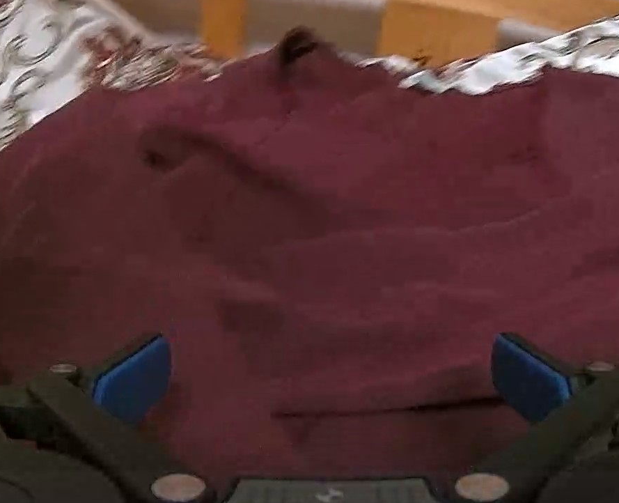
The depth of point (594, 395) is eight centimetres.
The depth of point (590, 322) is nineteen centimetres.
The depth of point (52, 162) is twenty-nine centimetres.
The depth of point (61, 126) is thirty-two centimetres.
